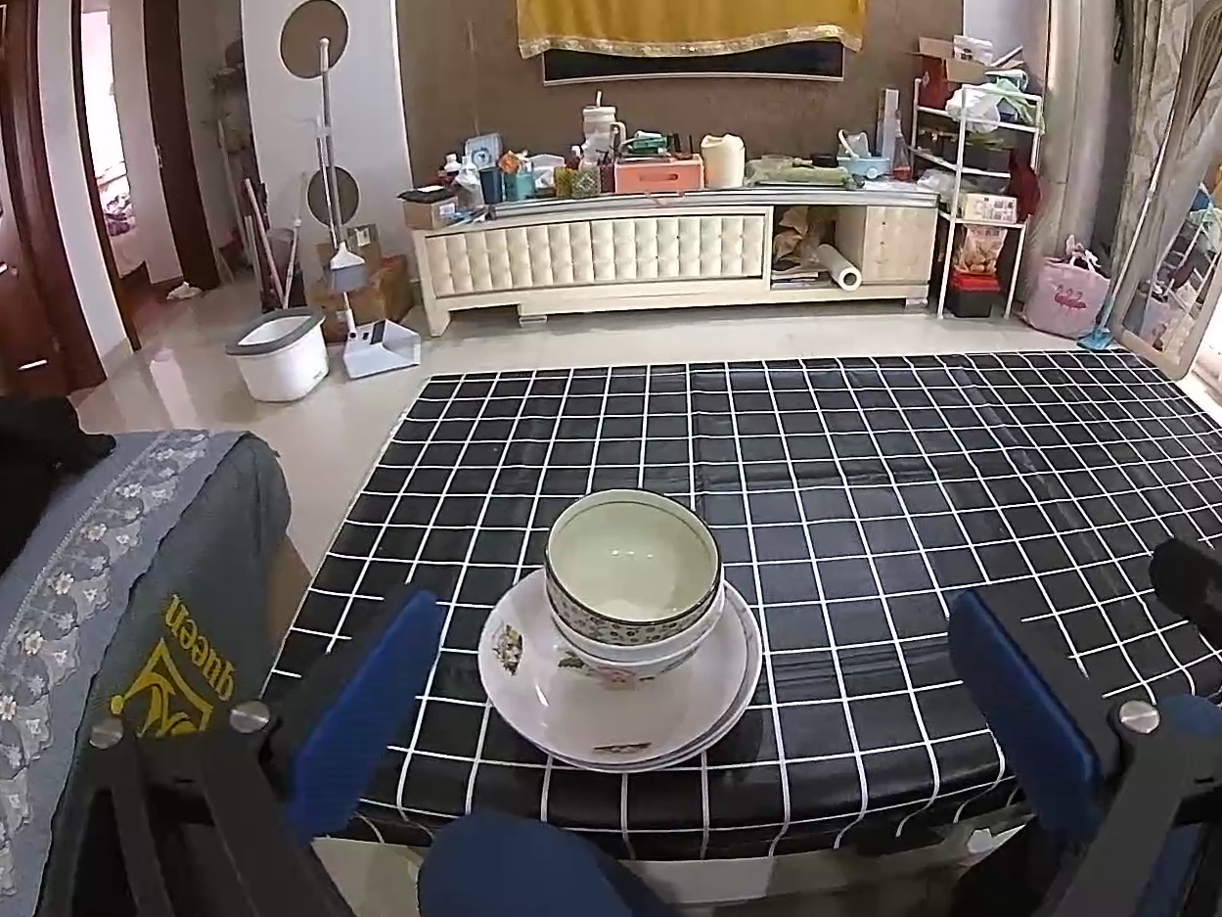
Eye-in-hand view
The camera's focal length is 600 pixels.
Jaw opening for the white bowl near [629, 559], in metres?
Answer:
about 0.100 metres
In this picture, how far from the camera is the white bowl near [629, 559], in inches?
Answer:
about 14.0 inches
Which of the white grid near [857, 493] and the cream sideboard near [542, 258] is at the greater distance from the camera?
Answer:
the cream sideboard
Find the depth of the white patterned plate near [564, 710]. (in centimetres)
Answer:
about 34.6 centimetres
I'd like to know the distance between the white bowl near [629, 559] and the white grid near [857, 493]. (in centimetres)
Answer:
about 28.5 centimetres
